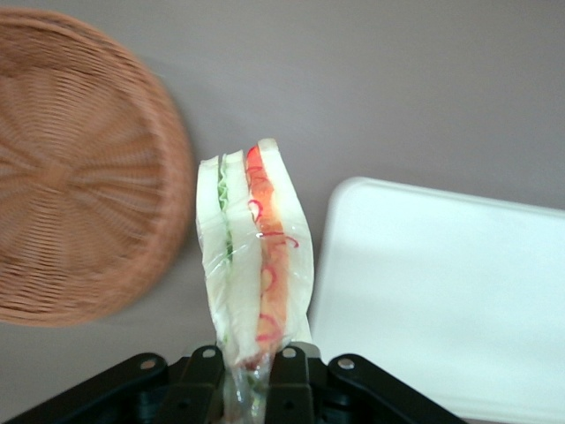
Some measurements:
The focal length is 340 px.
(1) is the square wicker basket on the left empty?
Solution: It looks empty, but it's round, not square.
(2) From the camera, how far is the spot at pixel (452, 177) in millimeters? Answer in a sentence.
Solution: The camera is 389 mm from the spot at pixel (452, 177).
(3) Estimate the camera's range to the sandwich located at (254, 260). (Unit: millimeters) Tell me briefly.
Solution: Close to 144 mm.
(4) For my depth test, please say which of the spot at pixel (469, 374) and the spot at pixel (89, 16) is the farther object. Tell me briefly.
Solution: Looks like the spot at pixel (469, 374).
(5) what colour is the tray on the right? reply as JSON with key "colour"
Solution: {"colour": "white"}
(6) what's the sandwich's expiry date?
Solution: Can't tell from the photo.
